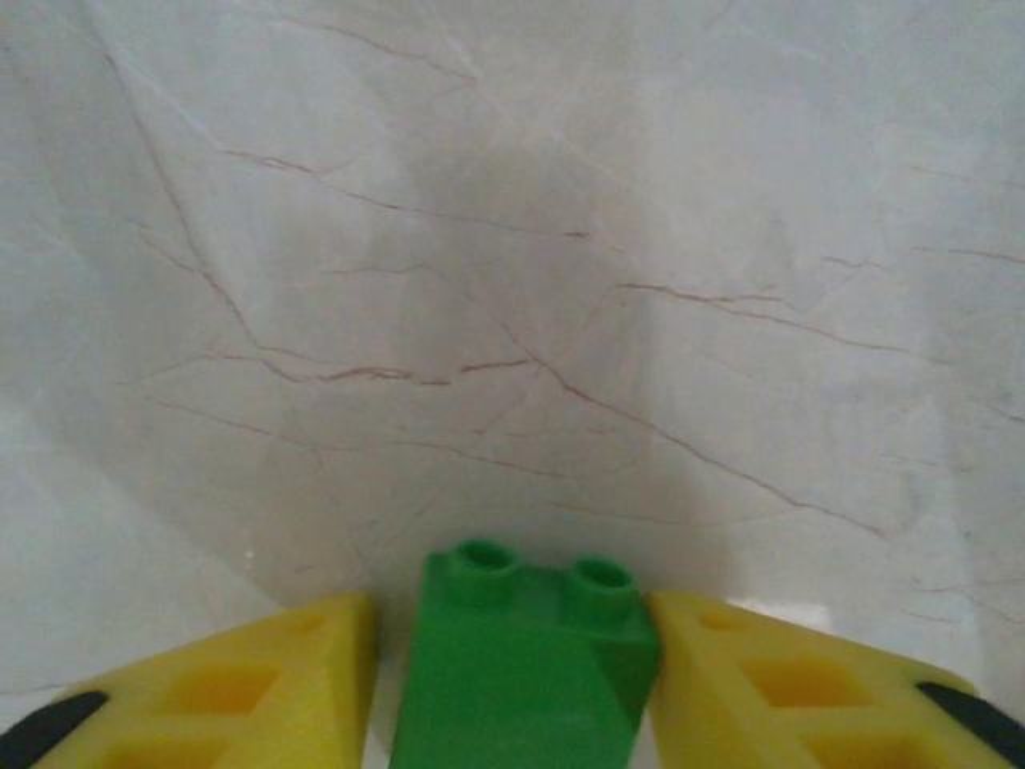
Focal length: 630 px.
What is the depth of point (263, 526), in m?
0.090
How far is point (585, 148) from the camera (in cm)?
8.0
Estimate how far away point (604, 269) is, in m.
0.084
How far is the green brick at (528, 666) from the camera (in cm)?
8.0
